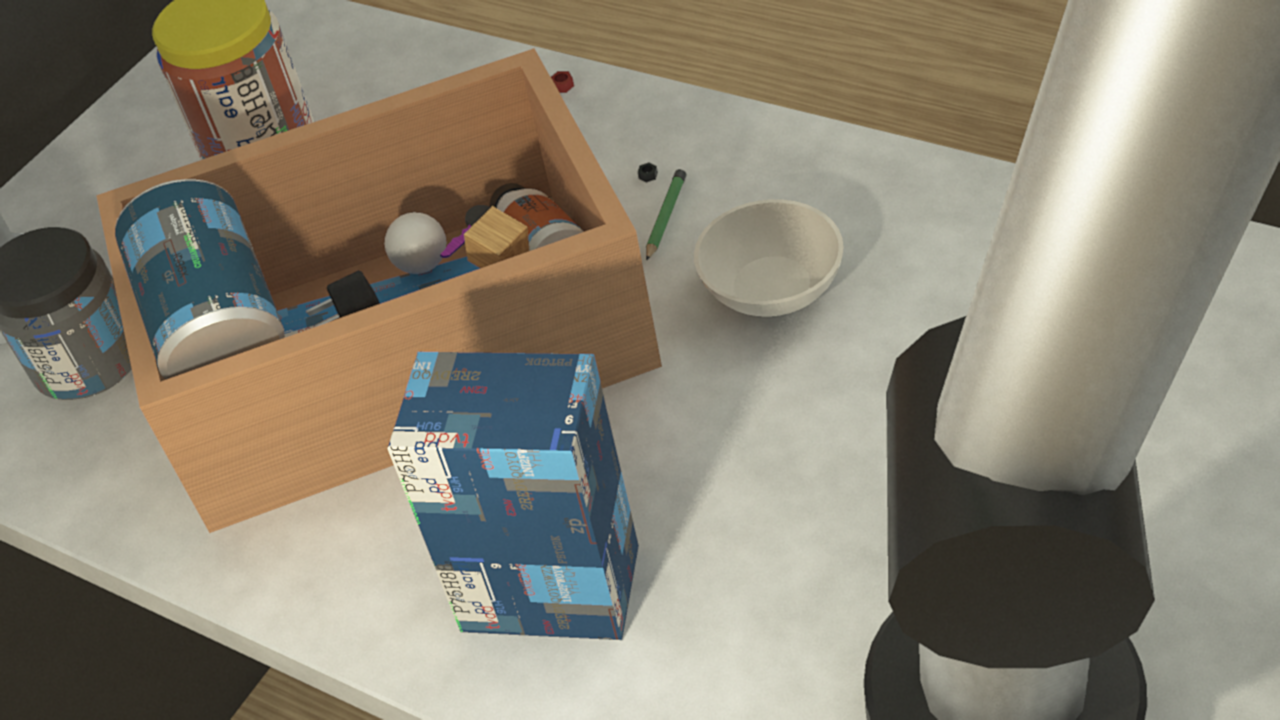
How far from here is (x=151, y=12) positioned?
4.899 ft

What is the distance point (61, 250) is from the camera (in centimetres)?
107.3

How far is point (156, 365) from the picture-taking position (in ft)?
3.13

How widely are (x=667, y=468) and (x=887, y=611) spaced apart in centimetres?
16.6

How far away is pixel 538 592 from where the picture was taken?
0.90 m

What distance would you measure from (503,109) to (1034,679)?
1.792 feet

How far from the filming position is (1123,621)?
689 mm

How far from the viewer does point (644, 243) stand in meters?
1.14

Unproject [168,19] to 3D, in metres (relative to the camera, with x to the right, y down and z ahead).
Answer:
(-0.325, -0.235, 1.143)

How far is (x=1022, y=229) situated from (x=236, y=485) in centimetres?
57.3

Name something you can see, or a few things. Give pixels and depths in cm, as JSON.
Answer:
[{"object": "can", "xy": [194, 276], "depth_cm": 94.4}, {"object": "charger", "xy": [347, 297], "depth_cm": 103.0}]

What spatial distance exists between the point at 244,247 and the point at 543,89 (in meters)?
0.23

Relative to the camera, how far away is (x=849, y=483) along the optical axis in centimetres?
97.8

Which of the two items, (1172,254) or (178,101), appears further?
(178,101)

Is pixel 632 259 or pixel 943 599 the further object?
pixel 632 259

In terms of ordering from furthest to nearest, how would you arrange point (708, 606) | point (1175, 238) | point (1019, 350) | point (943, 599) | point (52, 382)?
point (52, 382), point (708, 606), point (943, 599), point (1019, 350), point (1175, 238)

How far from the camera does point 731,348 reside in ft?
3.49

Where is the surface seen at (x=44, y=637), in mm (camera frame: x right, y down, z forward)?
(-576, 269, 1605)
